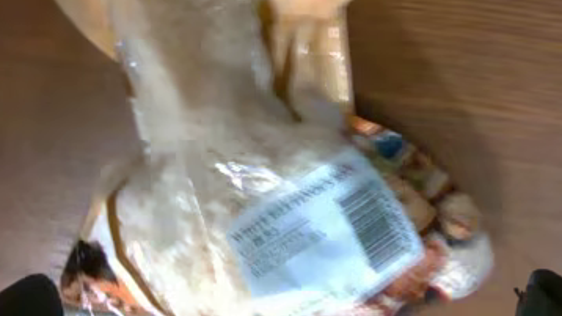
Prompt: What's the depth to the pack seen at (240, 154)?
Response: 14.0 cm

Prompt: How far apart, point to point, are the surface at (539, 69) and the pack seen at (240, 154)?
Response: 10.0 cm

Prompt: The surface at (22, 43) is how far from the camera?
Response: 20.1 cm

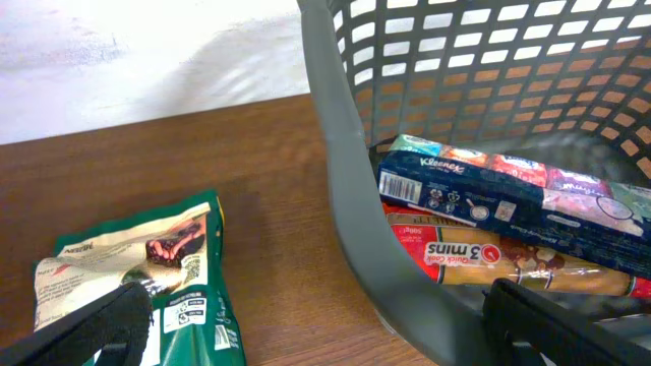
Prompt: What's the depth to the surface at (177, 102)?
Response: 52.4 cm

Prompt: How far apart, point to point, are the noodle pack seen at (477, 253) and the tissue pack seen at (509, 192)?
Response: 6.8 cm

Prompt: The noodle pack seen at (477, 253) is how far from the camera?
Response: 32.9 cm

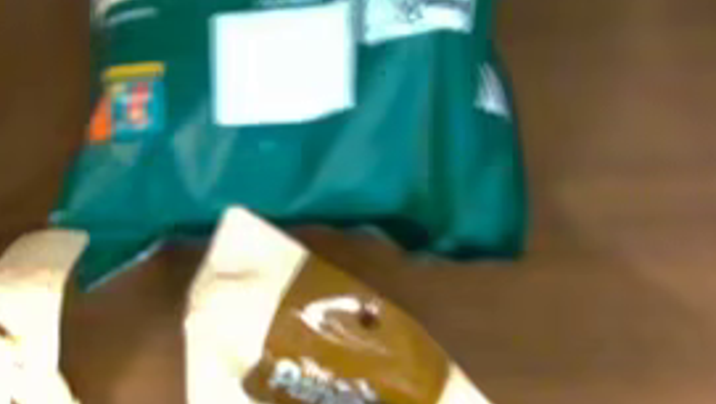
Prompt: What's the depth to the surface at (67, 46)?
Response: 44.8 cm

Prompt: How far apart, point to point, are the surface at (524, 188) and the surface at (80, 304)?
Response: 21.2 cm

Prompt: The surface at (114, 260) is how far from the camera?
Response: 35.3 cm

